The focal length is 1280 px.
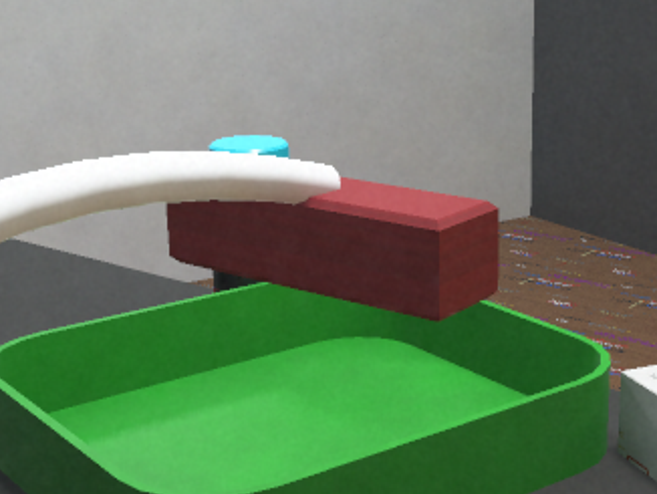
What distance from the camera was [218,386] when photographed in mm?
858

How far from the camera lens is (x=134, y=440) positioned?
77.9cm

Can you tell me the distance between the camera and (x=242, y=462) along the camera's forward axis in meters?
0.743

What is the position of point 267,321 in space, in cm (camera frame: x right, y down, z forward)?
(-4.3, 5.3, 90.4)

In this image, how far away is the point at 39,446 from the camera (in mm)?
692

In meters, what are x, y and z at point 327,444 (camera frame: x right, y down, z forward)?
(-0.001, 0.118, 0.762)

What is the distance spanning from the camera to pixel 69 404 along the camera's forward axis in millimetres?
832

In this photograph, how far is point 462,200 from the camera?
0.309 meters

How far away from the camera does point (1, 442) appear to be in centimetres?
74.5

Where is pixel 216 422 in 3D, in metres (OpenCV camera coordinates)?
(-0.069, 0.109, 0.800)

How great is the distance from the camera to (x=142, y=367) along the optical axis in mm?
856

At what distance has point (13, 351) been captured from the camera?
2.613ft
